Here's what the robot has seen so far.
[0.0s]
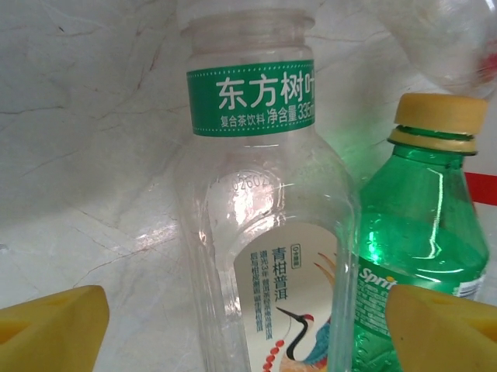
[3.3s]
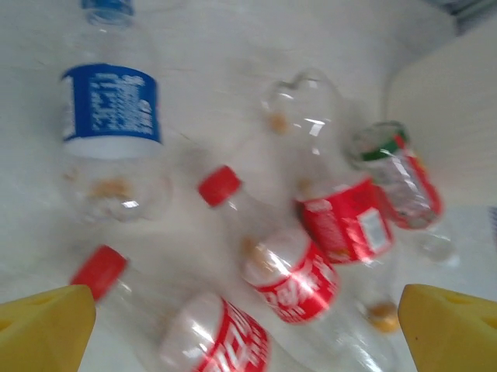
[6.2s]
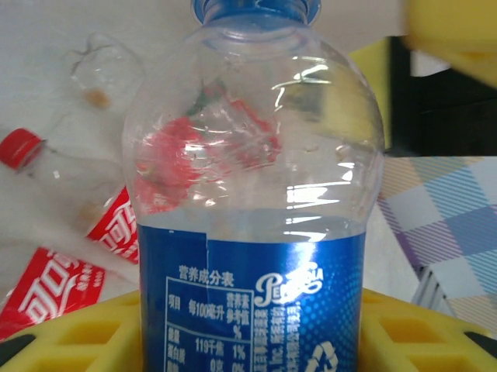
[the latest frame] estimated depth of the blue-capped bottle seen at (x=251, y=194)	5.7 centimeters
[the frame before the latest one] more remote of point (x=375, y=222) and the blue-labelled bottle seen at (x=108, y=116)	point (x=375, y=222)
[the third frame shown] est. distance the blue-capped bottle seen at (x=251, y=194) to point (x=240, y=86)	2.4 centimeters
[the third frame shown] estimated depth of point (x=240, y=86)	6.5 centimeters
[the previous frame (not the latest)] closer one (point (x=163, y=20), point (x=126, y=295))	point (x=126, y=295)
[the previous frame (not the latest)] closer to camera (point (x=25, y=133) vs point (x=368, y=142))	point (x=25, y=133)
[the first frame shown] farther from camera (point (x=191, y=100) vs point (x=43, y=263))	point (x=43, y=263)
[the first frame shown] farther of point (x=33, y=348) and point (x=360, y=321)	point (x=360, y=321)
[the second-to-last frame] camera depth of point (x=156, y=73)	24.5 centimeters
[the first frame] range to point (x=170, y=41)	11.3 centimeters
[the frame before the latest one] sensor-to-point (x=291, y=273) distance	21.6 centimeters
